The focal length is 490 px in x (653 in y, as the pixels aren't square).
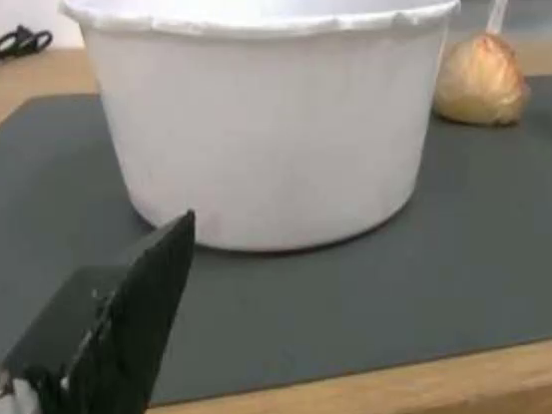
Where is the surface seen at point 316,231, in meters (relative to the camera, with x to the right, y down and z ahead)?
(0.024, 0.011, 0.273)

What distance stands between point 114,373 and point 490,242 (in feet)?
0.792

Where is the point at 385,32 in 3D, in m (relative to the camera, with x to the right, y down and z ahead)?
(0.054, -0.064, 0.234)

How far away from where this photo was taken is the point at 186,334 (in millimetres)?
225

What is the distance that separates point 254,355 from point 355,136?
0.334 ft

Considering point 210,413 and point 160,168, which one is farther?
point 160,168

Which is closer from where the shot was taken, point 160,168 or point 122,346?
point 122,346

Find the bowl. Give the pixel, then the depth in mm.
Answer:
(264, 102), 232 mm

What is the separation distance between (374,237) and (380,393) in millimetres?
106

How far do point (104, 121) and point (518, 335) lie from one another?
383 mm

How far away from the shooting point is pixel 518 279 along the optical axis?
24.6 cm

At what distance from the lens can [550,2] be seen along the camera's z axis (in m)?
3.018

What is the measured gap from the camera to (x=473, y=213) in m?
0.302

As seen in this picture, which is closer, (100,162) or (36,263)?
(36,263)

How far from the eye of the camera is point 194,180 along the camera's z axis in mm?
257

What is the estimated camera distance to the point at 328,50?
0.742ft

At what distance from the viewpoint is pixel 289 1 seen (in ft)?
1.325

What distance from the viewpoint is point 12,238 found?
0.298m
